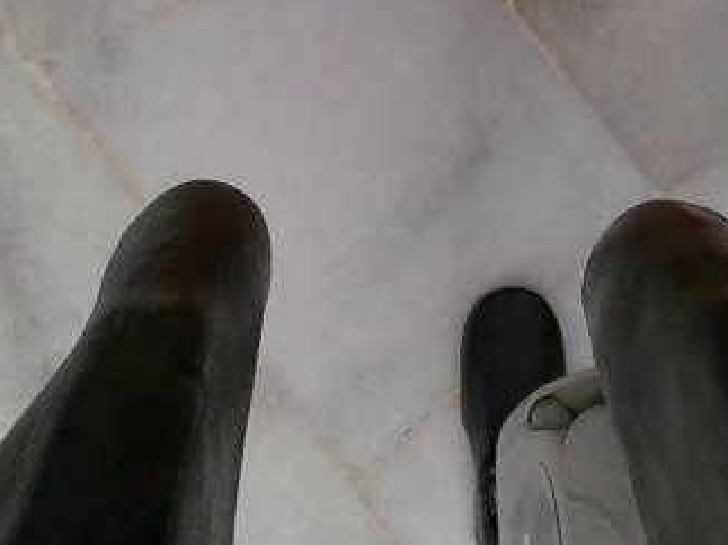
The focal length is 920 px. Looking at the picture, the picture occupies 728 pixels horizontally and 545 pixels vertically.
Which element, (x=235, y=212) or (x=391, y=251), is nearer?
(x=235, y=212)

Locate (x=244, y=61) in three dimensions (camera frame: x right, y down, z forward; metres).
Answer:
(-0.086, -0.151, 0.649)

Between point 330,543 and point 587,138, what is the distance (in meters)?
0.337

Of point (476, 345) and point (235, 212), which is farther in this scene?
point (476, 345)

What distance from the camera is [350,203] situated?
0.648 m

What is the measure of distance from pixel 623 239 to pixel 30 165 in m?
0.630

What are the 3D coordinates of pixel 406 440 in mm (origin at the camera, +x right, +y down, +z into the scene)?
(30, 117, 651)

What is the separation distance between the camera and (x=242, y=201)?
0.340ft

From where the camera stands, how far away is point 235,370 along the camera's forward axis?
0.271 feet

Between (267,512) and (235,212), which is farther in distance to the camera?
(267,512)

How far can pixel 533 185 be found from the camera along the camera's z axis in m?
0.639

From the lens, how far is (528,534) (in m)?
0.352

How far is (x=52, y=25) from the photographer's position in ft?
2.163

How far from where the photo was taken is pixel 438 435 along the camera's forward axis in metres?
0.649

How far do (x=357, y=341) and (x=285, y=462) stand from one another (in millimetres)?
100

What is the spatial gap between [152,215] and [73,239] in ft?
1.952

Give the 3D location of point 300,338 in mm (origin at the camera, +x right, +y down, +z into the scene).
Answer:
(-45, 47, 655)

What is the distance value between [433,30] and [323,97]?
92 mm

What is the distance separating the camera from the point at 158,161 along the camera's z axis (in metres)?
0.656

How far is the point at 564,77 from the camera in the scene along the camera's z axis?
0.635 meters

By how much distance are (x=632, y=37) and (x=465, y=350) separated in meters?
0.248
